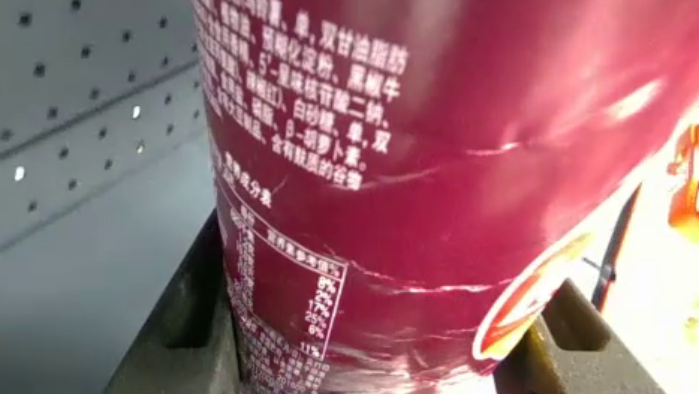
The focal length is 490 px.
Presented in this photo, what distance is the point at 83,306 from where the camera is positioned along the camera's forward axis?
0.21 meters

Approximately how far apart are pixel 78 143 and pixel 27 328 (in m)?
0.09

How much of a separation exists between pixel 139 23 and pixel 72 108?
5.0 centimetres

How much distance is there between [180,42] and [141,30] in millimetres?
28

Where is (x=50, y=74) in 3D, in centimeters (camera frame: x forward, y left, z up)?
(20.1, 12.5, 5.1)

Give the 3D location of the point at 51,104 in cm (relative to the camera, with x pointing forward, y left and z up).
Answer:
(20.8, 12.9, 4.0)

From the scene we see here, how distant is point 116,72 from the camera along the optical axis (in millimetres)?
229

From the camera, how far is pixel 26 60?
0.19 metres

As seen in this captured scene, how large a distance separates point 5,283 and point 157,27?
0.14 m

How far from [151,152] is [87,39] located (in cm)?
7.6

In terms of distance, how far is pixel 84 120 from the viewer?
0.23 metres

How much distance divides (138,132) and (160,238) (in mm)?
63

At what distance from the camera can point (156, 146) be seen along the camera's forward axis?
274 mm

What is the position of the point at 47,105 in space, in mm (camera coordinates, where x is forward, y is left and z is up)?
(207, 130, 39)

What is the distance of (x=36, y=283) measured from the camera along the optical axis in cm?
20.4

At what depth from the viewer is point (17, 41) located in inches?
7.15

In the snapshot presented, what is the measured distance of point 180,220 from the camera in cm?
24.8

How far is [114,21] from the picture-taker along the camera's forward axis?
214mm
